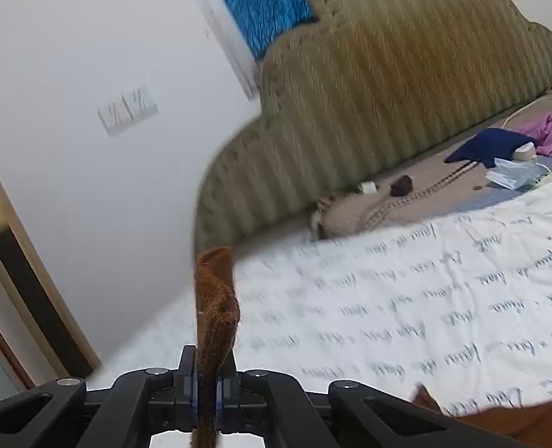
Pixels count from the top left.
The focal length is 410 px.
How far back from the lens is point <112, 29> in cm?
112
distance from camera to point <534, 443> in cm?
24
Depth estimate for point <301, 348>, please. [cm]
51
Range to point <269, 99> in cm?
123
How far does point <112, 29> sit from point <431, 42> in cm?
112
